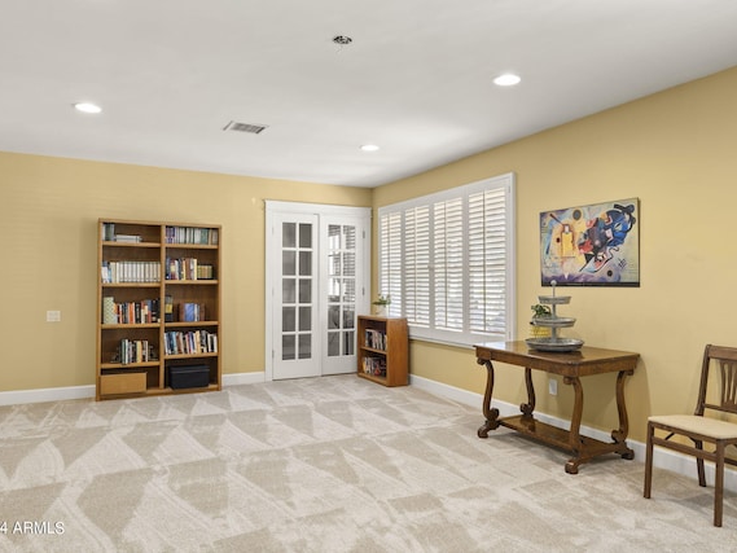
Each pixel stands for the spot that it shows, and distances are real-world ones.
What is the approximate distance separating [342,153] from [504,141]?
158 cm

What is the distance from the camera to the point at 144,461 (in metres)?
3.70

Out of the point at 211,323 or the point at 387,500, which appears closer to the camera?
the point at 387,500

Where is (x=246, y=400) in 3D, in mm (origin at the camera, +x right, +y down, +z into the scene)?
(-1241, 1271, 5509)

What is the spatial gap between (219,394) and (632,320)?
4182 mm

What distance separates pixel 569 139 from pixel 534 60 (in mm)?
1341

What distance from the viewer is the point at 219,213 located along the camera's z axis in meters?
6.35

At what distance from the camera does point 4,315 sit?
5.40 metres

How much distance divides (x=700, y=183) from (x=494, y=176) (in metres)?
1.97

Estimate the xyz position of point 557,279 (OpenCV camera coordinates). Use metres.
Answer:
(1.54, 0.02, 4.31)

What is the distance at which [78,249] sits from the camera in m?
5.70

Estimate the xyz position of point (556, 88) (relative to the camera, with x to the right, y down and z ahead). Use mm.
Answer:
(1256, -1255, 3532)

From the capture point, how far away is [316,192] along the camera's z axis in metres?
6.89

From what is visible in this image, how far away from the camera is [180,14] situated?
2.62 metres

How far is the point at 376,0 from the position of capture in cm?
246

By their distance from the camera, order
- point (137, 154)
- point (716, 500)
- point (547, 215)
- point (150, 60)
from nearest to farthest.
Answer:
1. point (716, 500)
2. point (150, 60)
3. point (547, 215)
4. point (137, 154)

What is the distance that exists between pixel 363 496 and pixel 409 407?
2.17 m

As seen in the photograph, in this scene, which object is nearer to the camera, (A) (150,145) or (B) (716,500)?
(B) (716,500)

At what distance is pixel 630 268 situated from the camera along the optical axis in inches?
147

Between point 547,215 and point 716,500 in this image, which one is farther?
point 547,215

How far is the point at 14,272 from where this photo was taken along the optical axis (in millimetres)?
5444

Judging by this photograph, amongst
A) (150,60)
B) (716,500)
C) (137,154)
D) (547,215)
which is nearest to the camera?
(716,500)

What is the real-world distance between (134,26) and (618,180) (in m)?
3.25
